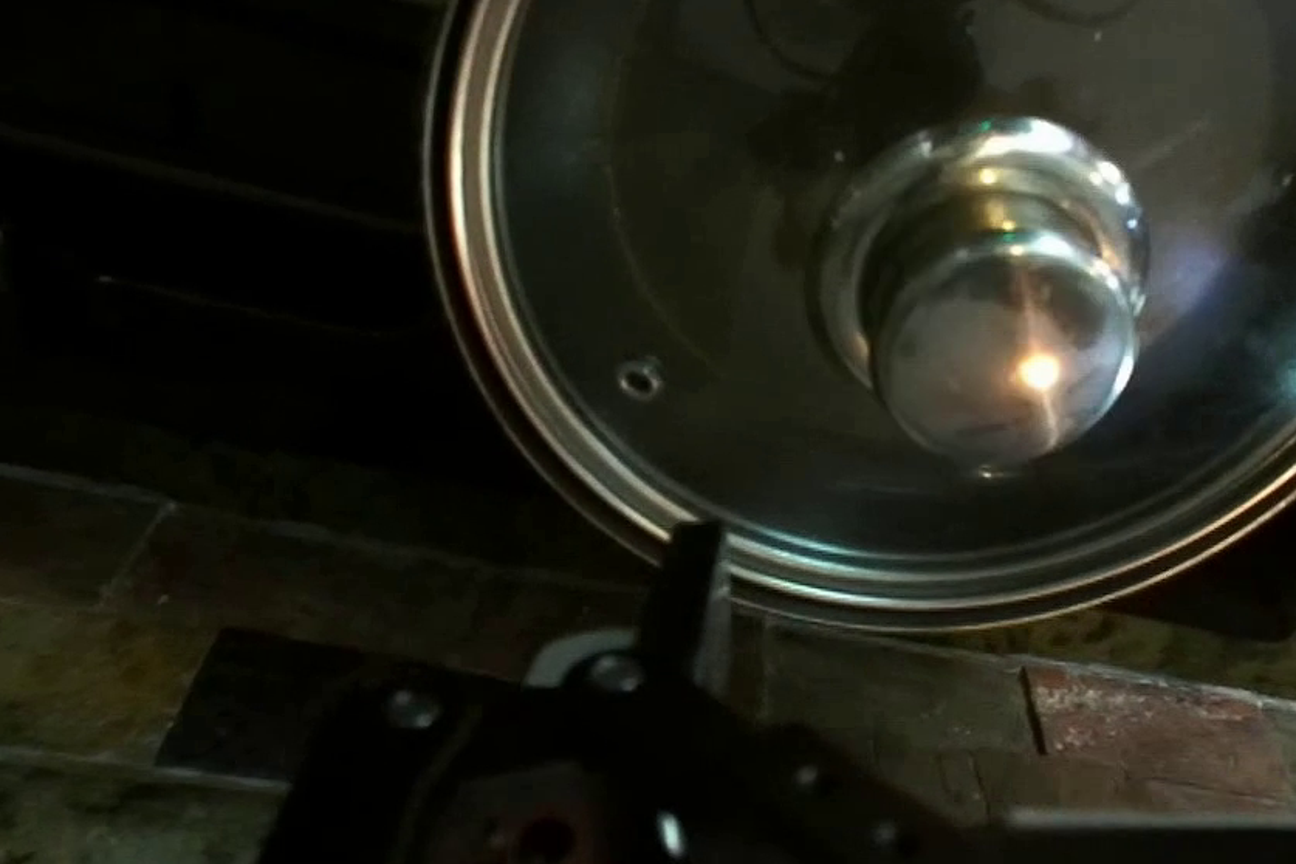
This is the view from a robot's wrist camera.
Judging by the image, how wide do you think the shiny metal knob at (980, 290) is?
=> 5.4 cm
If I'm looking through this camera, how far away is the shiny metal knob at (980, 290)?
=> 17.7 cm
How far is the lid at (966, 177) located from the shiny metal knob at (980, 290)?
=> 2.3 cm
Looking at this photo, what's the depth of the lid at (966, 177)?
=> 18.8 cm
